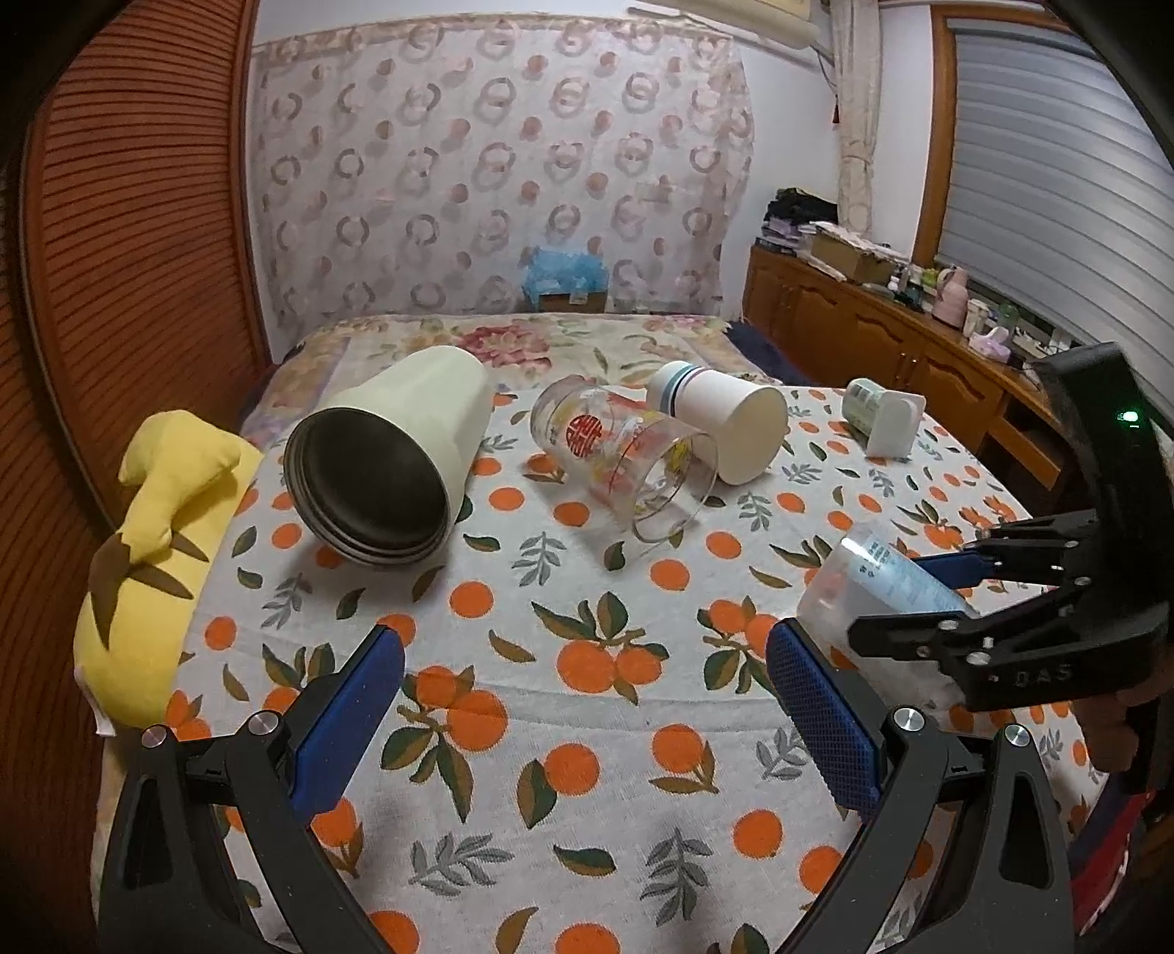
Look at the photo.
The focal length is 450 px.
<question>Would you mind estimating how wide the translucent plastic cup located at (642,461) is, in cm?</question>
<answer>5.4 centimeters</answer>
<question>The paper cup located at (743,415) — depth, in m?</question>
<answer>0.259 meters</answer>
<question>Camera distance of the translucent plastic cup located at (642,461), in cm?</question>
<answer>21.3 centimeters</answer>
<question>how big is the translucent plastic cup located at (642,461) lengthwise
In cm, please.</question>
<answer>11.6 centimeters</answer>
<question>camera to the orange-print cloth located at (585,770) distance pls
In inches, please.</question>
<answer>5.9 inches</answer>
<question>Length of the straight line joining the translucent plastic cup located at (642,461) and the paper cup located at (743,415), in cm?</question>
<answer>8.9 centimeters</answer>
